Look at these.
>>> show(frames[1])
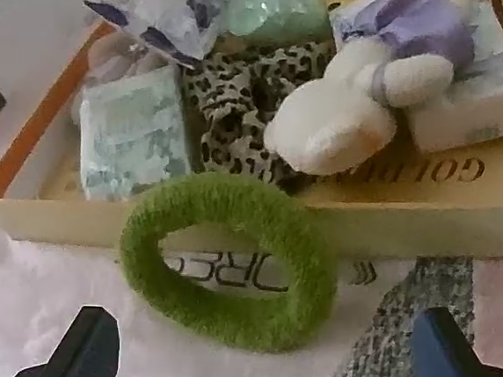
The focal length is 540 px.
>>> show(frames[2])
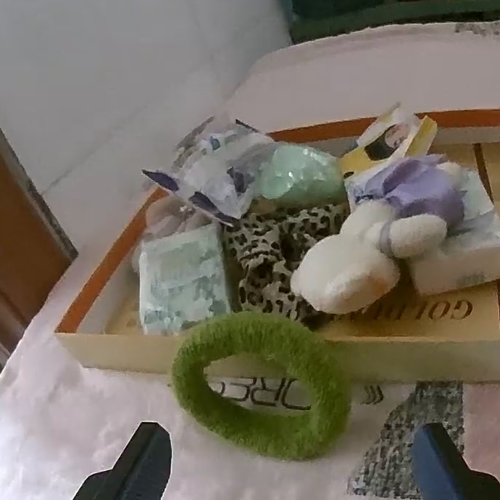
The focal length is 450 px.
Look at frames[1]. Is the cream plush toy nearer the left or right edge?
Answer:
Right.
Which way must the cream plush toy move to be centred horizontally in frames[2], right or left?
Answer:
Left.
